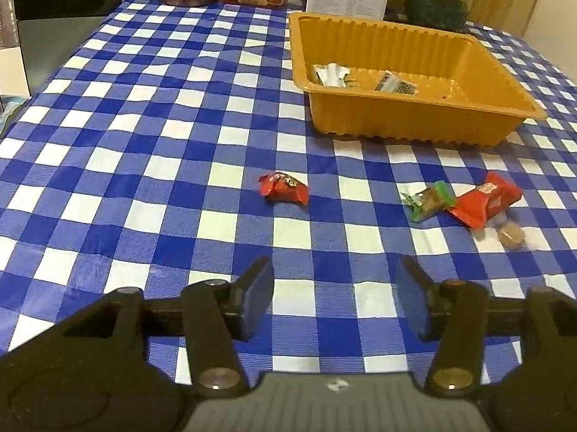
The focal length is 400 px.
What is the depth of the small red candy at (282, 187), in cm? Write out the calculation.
Physical size: about 4.0 cm
Endpoints: (259, 184), (308, 191)
Size in pixels = sqrt((308 - 259)^2 + (191 - 184)^2) = 49 px
Distance = focal length * physical size / size in pixels = 400 * 4.0 / 49 = 32.7 cm
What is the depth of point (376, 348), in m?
0.232
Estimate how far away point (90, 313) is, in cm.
7.3
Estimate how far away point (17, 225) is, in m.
0.228
